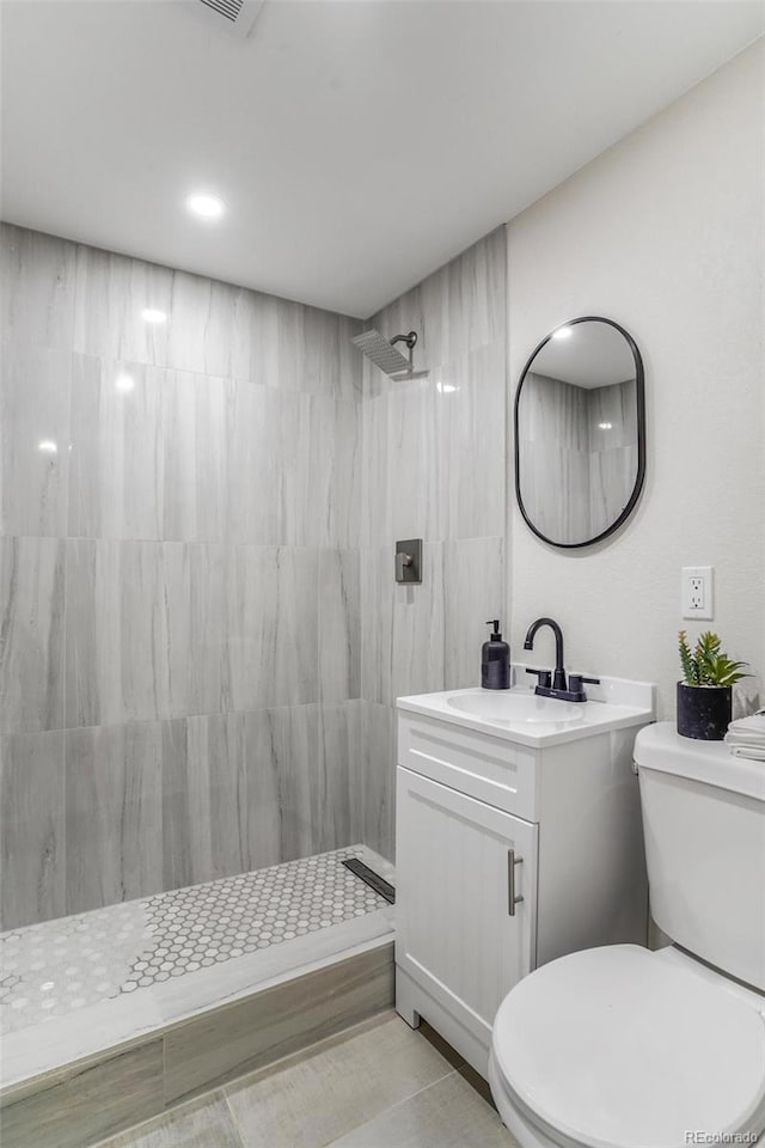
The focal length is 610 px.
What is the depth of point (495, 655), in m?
1.92
